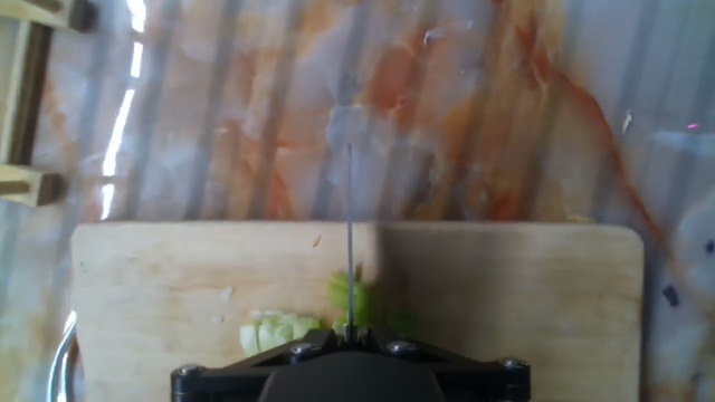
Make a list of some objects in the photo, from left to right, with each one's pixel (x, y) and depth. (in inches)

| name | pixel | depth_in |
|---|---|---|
| wooden rack | [21, 183] | 12.3 |
| metal ring | [62, 366] | 13.2 |
| wooden cutting board | [150, 300] | 12.1 |
| green vegetable piece | [248, 334] | 11.9 |
| green vegetable piece | [266, 341] | 11.8 |
| green vegetable piece | [272, 318] | 11.8 |
| green vegetable piece | [283, 334] | 11.7 |
| green vegetable piece | [302, 325] | 11.7 |
| green vegetable piece | [337, 294] | 11.5 |

